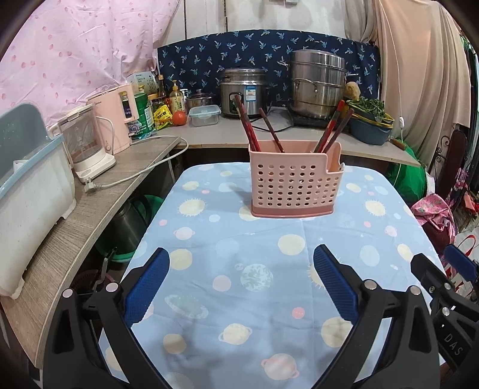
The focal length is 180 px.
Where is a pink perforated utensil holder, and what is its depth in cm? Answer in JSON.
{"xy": [296, 182], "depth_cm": 32.9}
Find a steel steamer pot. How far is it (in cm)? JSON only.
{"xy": [316, 72], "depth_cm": 59.6}
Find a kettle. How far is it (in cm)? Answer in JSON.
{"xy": [123, 232], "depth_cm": 51.1}
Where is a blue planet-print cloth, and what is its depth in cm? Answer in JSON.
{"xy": [242, 312], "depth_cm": 22.8}
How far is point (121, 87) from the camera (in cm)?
48.0
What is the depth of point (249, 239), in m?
0.34
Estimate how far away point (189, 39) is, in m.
0.81
